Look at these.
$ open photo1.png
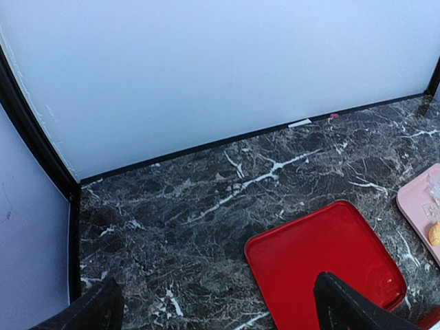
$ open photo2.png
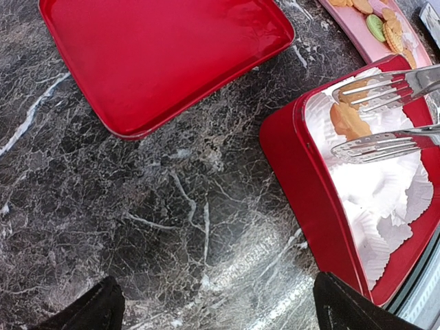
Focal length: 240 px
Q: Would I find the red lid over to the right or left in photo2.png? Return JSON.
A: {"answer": "left"}
